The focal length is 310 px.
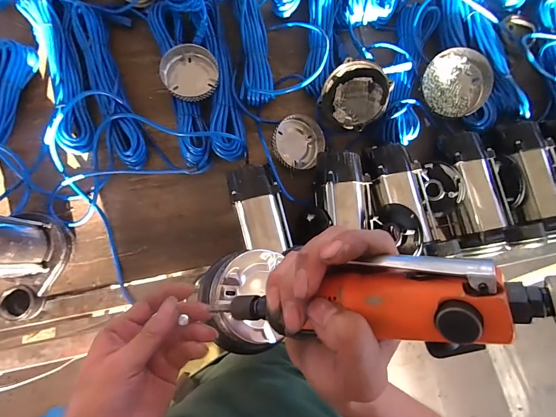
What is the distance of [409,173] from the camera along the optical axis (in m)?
0.572

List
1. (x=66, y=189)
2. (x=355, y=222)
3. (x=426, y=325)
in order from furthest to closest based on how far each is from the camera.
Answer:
(x=66, y=189), (x=355, y=222), (x=426, y=325)

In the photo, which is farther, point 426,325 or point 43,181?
point 43,181

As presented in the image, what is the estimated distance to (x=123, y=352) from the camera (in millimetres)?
255

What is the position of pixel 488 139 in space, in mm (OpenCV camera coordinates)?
(452, -147, 644)

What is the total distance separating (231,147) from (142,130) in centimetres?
18.6

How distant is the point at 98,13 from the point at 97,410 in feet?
2.349

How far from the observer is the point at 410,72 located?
65.5cm

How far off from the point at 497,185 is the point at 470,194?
62 millimetres

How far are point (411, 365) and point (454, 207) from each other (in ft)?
3.816

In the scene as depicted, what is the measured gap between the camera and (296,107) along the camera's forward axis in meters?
0.660

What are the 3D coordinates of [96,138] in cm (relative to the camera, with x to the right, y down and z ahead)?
(-34.3, -13.4, 60.7)

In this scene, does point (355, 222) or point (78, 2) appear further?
point (78, 2)

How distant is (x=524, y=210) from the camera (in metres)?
0.591

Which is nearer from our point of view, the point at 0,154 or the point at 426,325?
the point at 426,325

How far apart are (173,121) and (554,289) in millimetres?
666

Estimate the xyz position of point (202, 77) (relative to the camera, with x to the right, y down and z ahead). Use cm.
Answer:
(-15.0, -26.3, 62.9)

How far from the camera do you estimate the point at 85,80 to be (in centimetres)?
63.2

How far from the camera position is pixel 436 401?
1417 millimetres

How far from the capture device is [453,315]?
14.0 centimetres

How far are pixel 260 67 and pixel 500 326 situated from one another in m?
0.612

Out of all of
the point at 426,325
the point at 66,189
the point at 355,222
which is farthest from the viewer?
the point at 66,189

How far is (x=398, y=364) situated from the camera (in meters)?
1.463
